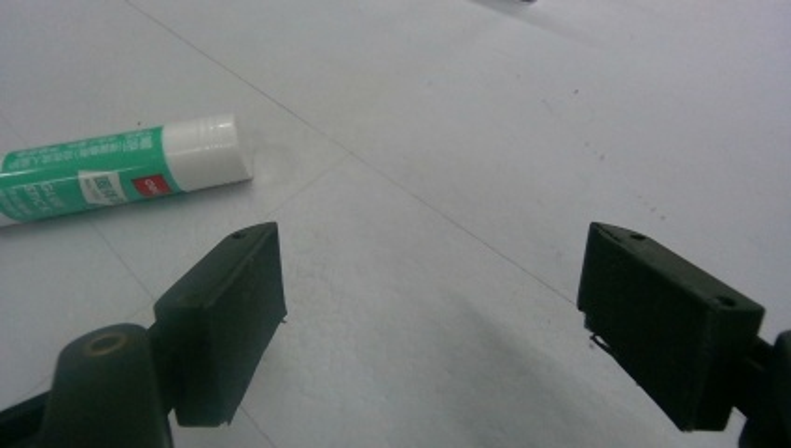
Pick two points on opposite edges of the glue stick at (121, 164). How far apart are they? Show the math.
Physical size ≈ 2.4 cm
Opposite edges: (116, 135), (128, 201)
Size in the image = √((128 - 116)² + (201 - 135)²) = 67 px
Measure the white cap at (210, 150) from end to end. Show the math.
Physical size ≈ 2.6 cm
Opposite edges: (167, 159), (240, 145)
Size in the image = √((240 - 167)² + (159 - 145)²) = 74 px
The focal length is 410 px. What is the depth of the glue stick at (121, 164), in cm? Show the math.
Depth = focal length · physical size / size in the image = 410 · 2.4 / 67 = 14.7 cm
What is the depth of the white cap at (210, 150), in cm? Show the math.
Depth = focal length · physical size / size in the image = 410 · 2.6 / 74 = 14.4 cm
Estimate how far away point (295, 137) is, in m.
0.182
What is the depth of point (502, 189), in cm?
16.6
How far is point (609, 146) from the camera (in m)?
0.182
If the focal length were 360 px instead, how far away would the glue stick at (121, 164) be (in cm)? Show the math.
Depth = focal length · physical size / size in the image = 360 · 2.4 / 67 = 12.9 cm
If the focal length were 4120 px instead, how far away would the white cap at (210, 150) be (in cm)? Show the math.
Depth = focal length · physical size / size in the image = 4120 · 2.6 / 74 = 144.8 cm
